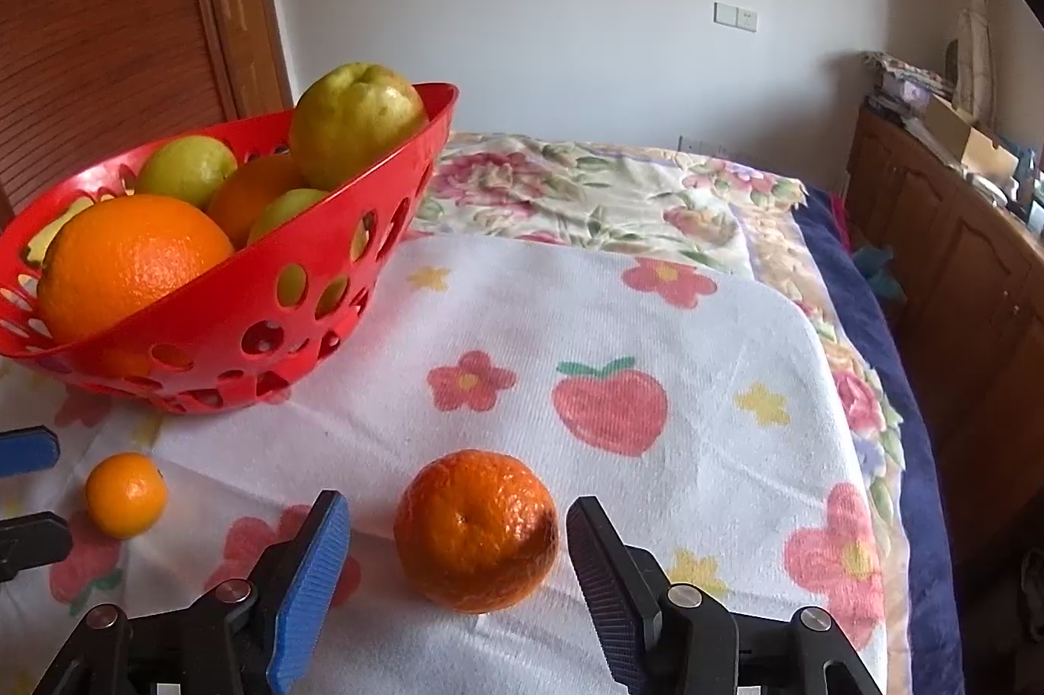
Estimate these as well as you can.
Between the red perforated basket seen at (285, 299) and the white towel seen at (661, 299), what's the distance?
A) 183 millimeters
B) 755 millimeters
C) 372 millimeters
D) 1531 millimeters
A

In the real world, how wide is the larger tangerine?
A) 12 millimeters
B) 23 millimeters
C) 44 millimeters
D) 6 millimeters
C

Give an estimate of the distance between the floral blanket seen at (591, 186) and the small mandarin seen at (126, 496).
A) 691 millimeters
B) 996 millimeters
B

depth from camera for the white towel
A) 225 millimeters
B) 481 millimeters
A

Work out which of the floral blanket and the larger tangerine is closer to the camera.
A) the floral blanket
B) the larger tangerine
B

